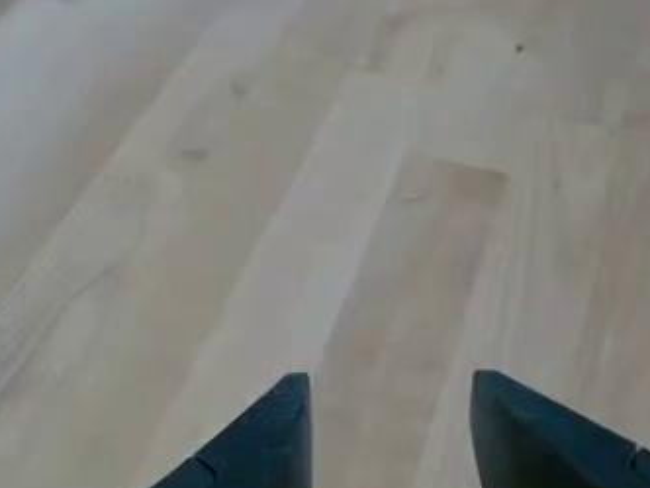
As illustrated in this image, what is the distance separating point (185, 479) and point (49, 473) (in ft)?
0.629

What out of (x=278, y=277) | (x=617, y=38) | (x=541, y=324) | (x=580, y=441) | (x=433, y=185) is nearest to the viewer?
(x=580, y=441)

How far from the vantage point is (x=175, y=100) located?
0.347 metres

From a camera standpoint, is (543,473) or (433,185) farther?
(433,185)

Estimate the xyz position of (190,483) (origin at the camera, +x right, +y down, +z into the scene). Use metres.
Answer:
(-0.014, 0.025, 0.066)

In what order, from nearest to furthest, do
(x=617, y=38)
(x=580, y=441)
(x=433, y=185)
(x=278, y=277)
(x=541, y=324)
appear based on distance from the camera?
(x=580, y=441) < (x=541, y=324) < (x=278, y=277) < (x=433, y=185) < (x=617, y=38)

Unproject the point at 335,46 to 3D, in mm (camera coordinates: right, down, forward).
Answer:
(6, -112, 366)

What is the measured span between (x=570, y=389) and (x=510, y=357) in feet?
0.081

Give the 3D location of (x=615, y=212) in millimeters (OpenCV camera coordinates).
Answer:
(129, -14, 282)

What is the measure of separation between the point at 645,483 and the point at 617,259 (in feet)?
0.730

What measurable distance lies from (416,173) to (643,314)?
0.117 m

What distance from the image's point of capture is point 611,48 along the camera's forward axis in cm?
35.0

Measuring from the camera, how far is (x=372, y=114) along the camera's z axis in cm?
33.1

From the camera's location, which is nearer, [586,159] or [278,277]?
[278,277]

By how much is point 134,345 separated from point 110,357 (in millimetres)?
10

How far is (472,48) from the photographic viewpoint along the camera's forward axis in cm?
35.8

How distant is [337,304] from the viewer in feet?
0.864

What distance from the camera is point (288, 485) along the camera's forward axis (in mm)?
77

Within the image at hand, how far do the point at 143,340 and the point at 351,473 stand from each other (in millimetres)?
101

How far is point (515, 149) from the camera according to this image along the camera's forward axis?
0.309 metres

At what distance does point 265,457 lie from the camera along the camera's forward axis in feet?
0.238

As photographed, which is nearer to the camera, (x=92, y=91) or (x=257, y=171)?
(x=257, y=171)

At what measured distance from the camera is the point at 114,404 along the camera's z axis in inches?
9.58
